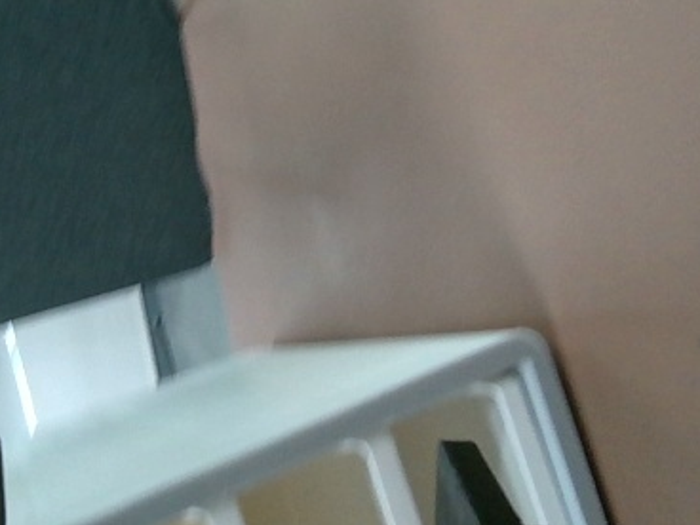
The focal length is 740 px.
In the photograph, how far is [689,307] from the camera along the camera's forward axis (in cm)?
26.9

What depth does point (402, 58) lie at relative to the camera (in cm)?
36.6

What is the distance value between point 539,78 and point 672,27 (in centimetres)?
6.1

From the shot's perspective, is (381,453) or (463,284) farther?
(463,284)

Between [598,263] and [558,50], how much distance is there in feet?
0.274

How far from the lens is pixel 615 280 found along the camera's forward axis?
0.294 metres

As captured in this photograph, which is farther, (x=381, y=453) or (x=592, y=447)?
(x=592, y=447)

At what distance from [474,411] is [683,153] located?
14.1cm

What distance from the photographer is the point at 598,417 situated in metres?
0.325

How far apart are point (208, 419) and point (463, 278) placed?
14.4 centimetres

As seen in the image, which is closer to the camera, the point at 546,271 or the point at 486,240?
the point at 546,271

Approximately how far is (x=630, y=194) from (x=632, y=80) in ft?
0.135

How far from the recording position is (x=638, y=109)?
262 millimetres

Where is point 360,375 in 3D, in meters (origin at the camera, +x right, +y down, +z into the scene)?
(0.004, 0.052, 0.351)

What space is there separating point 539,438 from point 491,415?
2.2 centimetres

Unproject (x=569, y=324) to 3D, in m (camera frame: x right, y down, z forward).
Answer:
(0.091, 0.025, 0.322)

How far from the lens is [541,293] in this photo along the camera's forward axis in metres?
0.332

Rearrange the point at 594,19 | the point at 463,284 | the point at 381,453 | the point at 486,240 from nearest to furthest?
1. the point at 594,19
2. the point at 381,453
3. the point at 486,240
4. the point at 463,284

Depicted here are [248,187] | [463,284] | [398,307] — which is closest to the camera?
[463,284]

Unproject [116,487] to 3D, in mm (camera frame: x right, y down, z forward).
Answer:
(-87, 84, 275)

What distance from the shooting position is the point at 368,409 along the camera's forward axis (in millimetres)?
287

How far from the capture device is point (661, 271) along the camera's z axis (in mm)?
275

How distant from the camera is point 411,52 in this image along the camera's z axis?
1.178ft
